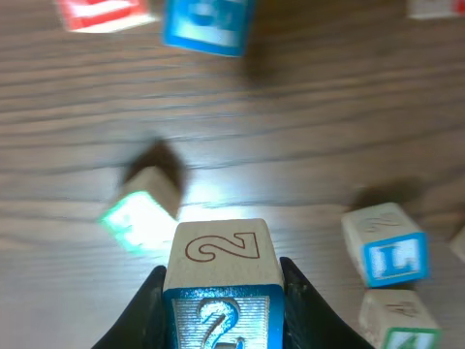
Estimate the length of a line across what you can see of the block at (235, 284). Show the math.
Physical span ≈ 3.0 cm
Edges: (165, 284), (282, 284)
Span in the image = 282 − 165 = 117 px
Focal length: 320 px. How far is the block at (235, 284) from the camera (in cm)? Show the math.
Depth = focal length × physical span ÷ span in the image = 320 × 3.0 ÷ 117 = 8.2 cm
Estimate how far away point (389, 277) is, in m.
0.166
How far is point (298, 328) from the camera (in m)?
0.070
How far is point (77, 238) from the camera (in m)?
0.205
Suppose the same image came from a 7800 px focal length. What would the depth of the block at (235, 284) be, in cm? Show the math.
Depth = focal length × physical span ÷ span in the image = 7800 × 3.0 ÷ 117 = 200.0 cm
